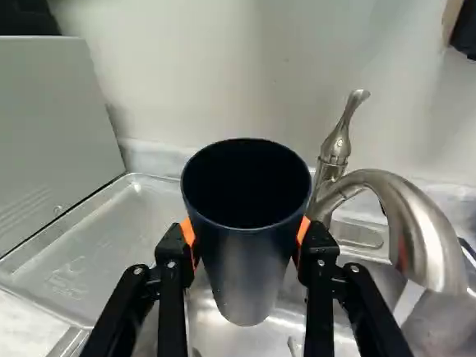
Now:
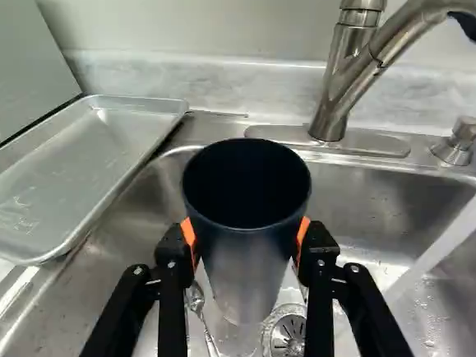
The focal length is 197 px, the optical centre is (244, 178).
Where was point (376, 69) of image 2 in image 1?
[343, 198]
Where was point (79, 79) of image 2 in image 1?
[124, 159]
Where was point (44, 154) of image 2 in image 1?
[91, 224]
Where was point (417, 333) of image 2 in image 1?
out of view
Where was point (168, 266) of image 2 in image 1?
on the gripper
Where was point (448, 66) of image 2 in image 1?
[409, 176]
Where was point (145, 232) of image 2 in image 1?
hidden
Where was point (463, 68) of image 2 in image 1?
[422, 178]
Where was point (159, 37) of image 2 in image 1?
[192, 139]
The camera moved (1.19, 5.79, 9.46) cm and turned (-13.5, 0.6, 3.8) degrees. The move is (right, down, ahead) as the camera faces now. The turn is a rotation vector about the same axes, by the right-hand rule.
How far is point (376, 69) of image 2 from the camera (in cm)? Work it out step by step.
Match in image 1: (343, 198)
Lens distortion: small
Without the rotation = (343, 198) rotated by (13.5, -0.6, -3.8) degrees = (341, 145)
Shift in y = 145 - 69 = 76 px
Pixels from centre = 145 - 178 = -33 px
Depth = (focal length · move down - pixels from centre · move ahead) / shift = (197 · 5.79 - (-33) · 9.46) / 76 = (1140.63 - (-312.18)) / 76 = 1452.81 / 76 = 19.1 cm
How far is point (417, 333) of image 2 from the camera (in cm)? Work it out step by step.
Match in image 1: out of view, so can't triangulate
Estimated depth ≈ 29.7 cm
